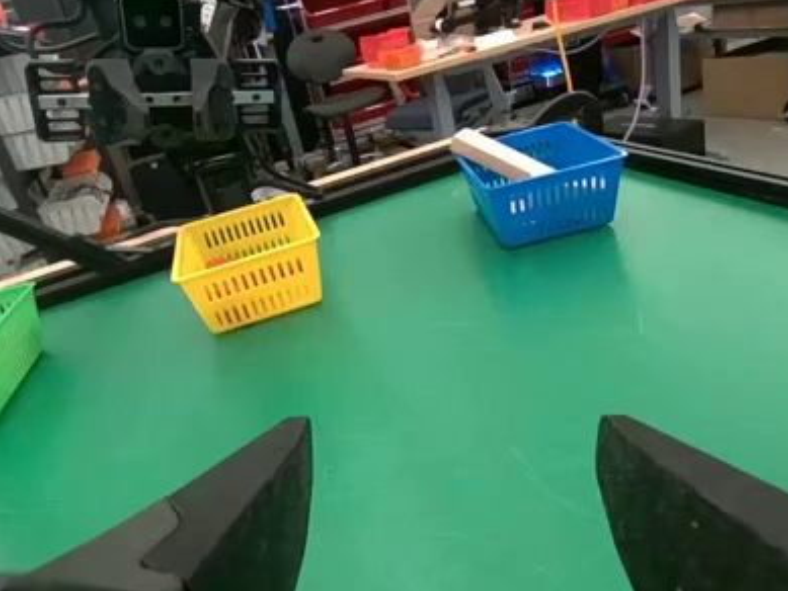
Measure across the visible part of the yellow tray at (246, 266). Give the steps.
Real size ≈ 10.1 cm
Edge pixels: (181, 285), (317, 243)
Size in the image = √((317 - 181)² + (285 - 243)²) = 142 px
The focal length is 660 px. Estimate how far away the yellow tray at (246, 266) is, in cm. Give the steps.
Depth = focal length · real size / size in the image = 660 · 10.1 / 142 = 46.9 cm
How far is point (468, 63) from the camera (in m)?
2.112
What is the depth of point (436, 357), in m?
0.420
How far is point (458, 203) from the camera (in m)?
0.646
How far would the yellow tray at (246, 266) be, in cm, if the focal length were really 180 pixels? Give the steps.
Depth = focal length · real size / size in the image = 180 · 10.1 / 142 = 12.8 cm
